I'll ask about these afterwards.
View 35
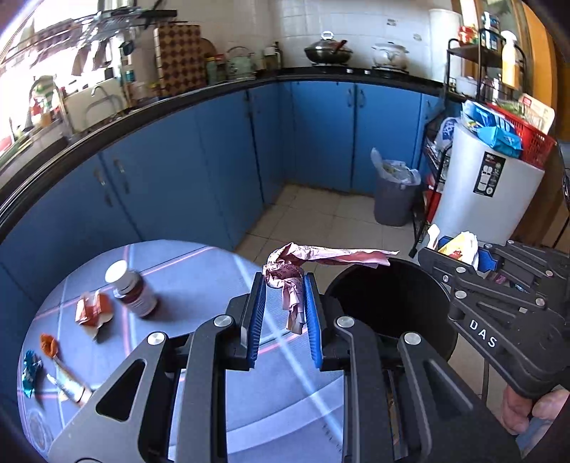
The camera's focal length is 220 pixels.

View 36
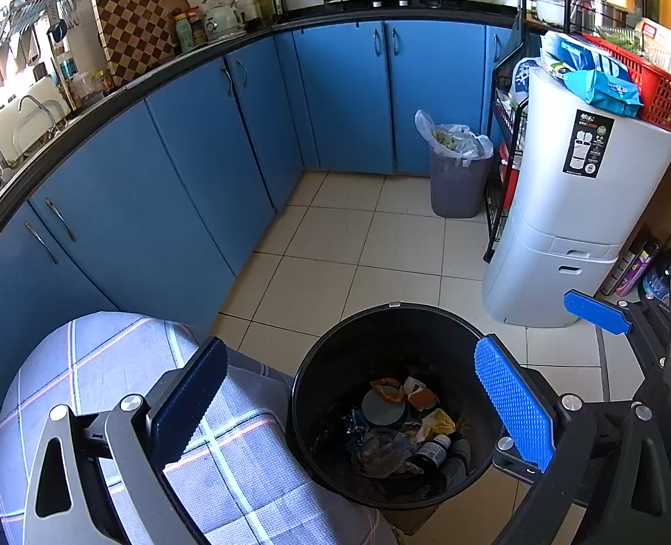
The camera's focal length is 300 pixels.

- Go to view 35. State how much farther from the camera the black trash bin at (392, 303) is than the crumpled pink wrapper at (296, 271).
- About 27.7 cm.
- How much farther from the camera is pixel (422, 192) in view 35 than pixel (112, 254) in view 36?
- 50.1 cm.
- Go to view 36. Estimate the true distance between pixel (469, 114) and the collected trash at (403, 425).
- About 112.6 cm.
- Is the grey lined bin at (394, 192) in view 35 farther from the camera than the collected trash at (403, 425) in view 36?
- Yes.
